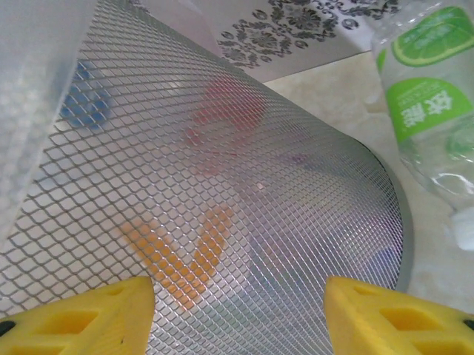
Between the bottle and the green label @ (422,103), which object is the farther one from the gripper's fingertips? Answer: The bottle.
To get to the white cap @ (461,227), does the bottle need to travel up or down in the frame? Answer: Down.
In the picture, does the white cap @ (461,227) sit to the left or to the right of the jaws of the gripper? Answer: Right.
